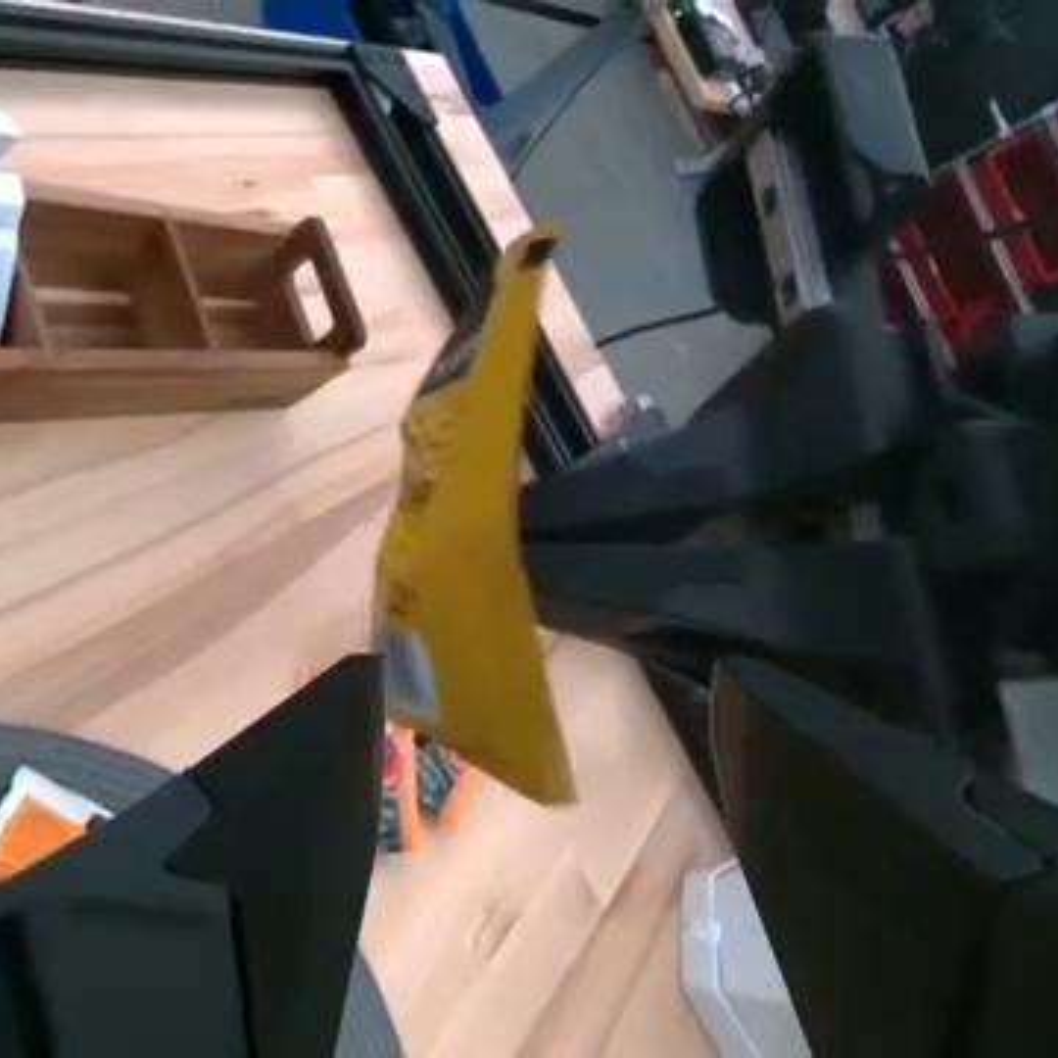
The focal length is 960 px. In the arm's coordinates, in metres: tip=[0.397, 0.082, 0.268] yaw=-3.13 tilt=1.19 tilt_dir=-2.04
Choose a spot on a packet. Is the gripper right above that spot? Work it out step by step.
Packet: at (474, 559)
Spot straight below the gripper: (499, 723)
Offset right in the image ≈ -0.010 m
Offset up in the image ≈ 0.016 m
Image right, in the arm's axes = (cos(yaw), sin(yaw)) = (cos(-3.13), sin(-3.13)) = (-1.000, -0.012)
Image up, in the arm's axes = (-sin(yaw), cos(yaw)) = (0.012, -1.000)
Move = offset right * image right + offset up * image up = -0.010 * (-1.000, -0.012) + 0.016 * (0.012, -1.000) = (0.010, -0.016) m
Target = tip + move = (0.397, 0.082) + (0.010, -0.016) = (0.407, 0.066) m
Length of the move = sqrt(0.010^2 + (-0.016)^2) = 0.019 m
Lined up (within 0.02 m)? 0.019 < 0.02, so yes
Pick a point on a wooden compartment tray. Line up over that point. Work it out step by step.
Wooden compartment tray: at (180, 295)
Spot straight below the gripper: (499, 723)
Offset right in the image ≈ 0.042 m, after correcting for the viewing angle (in raw pixels, the point is left of the landing spot)
Offset up in the image ≈ 0.275 m
Image right, in the arm's axes = (cos(yaw), sin(yaw)) = (cos(-3.13), sin(-3.13)) = (-1.000, -0.012)
Image up, in the arm's axes = (-sin(yaw), cos(yaw)) = (0.012, -1.000)
Move = offset right * image right + offset up * image up = 0.042 * (-1.000, -0.012) + 0.275 * (0.012, -1.000) = (-0.039, -0.276) m
Target = tip + move = (0.397, 0.082) + (-0.039, -0.276) = (0.358, -0.194) m
Length of the move = sqrt((-0.039)^2 + (-0.276)^2) = 0.279 m
Lined up already (within 0.02 m)? 0.279 >= 0.02, so no
